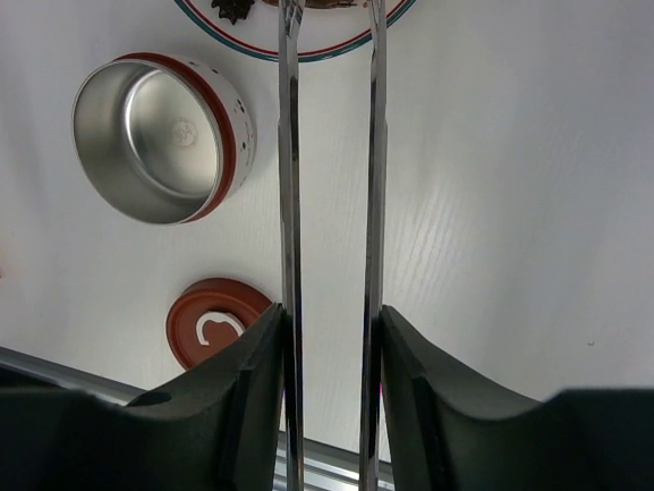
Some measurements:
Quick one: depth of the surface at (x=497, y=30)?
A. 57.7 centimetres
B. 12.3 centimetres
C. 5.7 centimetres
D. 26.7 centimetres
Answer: D. 26.7 centimetres
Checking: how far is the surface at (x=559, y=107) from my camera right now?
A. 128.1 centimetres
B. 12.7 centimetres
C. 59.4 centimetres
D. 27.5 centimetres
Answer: D. 27.5 centimetres
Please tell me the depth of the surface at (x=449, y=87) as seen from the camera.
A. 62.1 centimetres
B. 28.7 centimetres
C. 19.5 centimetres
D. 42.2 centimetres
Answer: B. 28.7 centimetres
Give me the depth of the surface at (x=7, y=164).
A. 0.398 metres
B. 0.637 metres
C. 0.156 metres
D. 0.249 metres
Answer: A. 0.398 metres
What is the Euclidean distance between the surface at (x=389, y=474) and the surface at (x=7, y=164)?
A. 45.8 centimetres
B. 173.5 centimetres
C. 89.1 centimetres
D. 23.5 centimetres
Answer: A. 45.8 centimetres
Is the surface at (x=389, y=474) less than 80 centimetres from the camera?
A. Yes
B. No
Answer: A. Yes
